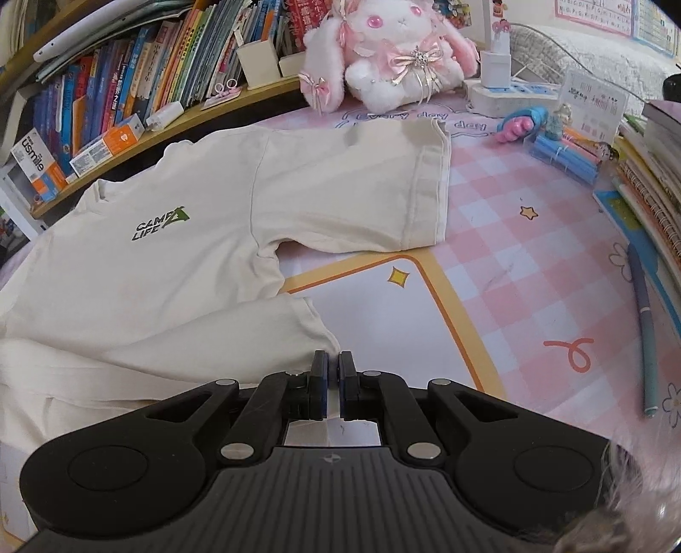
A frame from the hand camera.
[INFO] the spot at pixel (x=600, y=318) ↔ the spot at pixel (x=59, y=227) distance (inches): 28.3
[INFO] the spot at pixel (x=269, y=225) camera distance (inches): 10.0
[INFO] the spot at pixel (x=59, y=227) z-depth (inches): 16.0
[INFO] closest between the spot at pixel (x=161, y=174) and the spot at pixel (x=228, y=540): spot at pixel (x=228, y=540)
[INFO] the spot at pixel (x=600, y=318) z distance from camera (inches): 6.0
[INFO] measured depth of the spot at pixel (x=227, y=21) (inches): 13.8
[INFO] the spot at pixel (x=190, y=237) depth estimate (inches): 10.9
